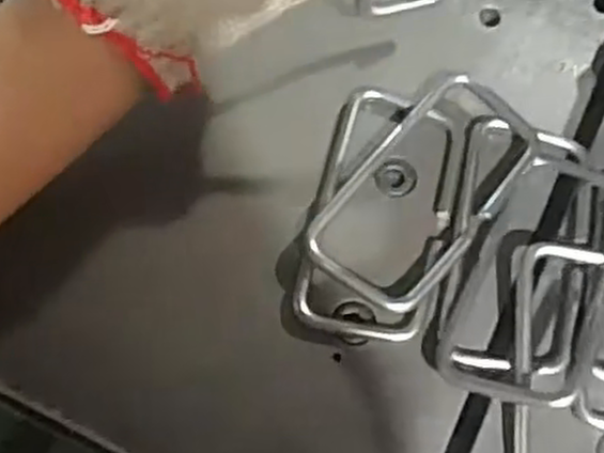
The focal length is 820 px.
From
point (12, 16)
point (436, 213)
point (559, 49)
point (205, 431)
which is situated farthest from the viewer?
point (559, 49)

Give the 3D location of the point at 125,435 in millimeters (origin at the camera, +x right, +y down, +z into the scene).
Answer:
(-64, 76, 296)

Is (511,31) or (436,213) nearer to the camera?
(436,213)

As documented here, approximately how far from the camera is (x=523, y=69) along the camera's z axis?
1.186 feet

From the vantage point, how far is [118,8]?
23.7 cm

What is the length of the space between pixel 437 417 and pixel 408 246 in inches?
2.65

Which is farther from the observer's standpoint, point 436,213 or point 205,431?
point 436,213

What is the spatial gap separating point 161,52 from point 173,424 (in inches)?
5.36

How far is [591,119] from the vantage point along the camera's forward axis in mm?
352

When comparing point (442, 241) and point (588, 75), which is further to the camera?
point (588, 75)

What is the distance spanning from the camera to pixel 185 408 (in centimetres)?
30.3

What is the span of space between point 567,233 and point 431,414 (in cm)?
9.3

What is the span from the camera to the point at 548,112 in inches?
13.90

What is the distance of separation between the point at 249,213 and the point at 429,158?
7.8cm

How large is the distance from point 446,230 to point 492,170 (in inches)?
1.25

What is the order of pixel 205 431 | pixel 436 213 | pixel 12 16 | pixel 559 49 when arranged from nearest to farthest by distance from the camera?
pixel 12 16 < pixel 205 431 < pixel 436 213 < pixel 559 49

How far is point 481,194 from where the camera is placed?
33.2cm

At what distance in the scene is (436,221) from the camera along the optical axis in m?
0.331

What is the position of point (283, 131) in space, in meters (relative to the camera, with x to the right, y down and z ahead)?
(-0.008, -0.039, 0.341)

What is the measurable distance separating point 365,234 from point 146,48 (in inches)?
4.85

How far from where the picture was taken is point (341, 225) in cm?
32.9

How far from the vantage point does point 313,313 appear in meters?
0.312

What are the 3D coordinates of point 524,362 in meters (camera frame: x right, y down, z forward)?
(0.082, 0.050, 0.306)
